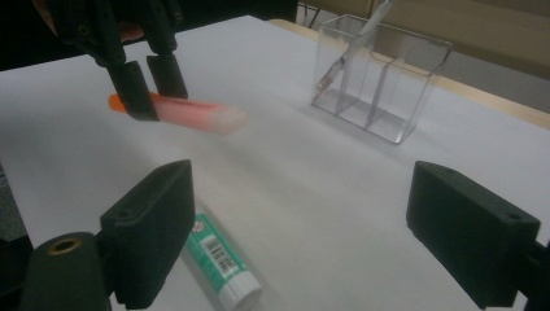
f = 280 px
Depth comparison of the highlighter at x=190, y=112 and the spot at x=442, y=184: the farther is the highlighter at x=190, y=112.
The glue stick at x=221, y=259 sits 18 centimetres from the camera.
The highlighter at x=190, y=112 and the glue stick at x=221, y=259 are 10 centimetres apart.
A string stretched from the spot at x=301, y=84 to the spot at x=470, y=176 would measure 24 centimetres.
The spot at x=441, y=270 lies at roughly 21 centimetres from the camera.
From where the picture was taken, the spot at x=366, y=30 is about 32 centimetres away.
